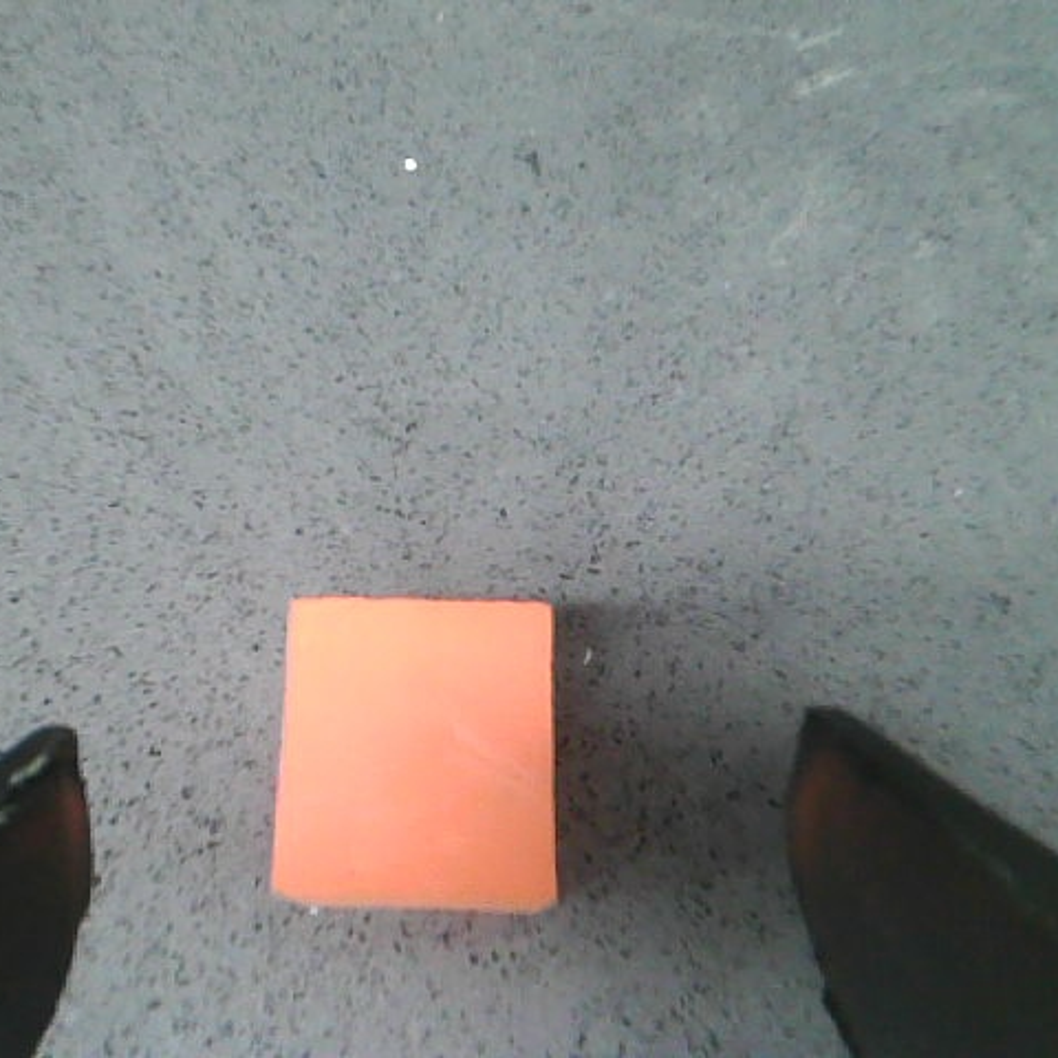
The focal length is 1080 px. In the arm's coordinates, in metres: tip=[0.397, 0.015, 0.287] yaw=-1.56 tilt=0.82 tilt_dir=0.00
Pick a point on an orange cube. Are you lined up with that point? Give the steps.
Orange cube: at (417, 750)
Spot straight below the gripper: (462, 915)
Offset right in the image ≈ -0.009 m
Offset up in the image ≈ 0.032 m
Image right, in the arm's axes = (cos(yaw), sin(yaw)) = (cos(-1.56), sin(-1.56)) = (0.011, -1.000)
Image up, in the arm's axes = (-sin(yaw), cos(yaw)) = (1.000, 0.011)
Move = offset right × image right + offset up × image up = -0.009 × (0.011, -1.000) + 0.032 × (1.000, 0.011) = (0.032, 0.009) m
New position = tip + move = (0.397, 0.015) + (0.032, 0.009) = (0.429, 0.024) m
Distance to move = √(0.032² + 0.009²) = 0.033 m
Lined up (within 0.02 m)? 0.033 ≥ 0.02, so no
